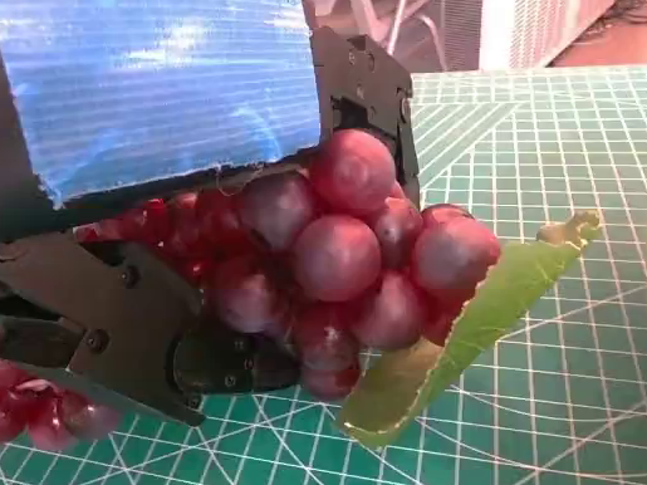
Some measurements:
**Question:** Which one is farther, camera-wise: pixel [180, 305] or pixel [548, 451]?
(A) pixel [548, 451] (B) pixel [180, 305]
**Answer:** A

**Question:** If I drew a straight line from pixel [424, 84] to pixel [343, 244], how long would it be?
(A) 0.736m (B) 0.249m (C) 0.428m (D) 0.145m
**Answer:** B

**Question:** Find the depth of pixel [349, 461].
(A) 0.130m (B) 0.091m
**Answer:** A

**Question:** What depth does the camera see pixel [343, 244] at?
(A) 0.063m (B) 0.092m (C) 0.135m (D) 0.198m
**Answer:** B

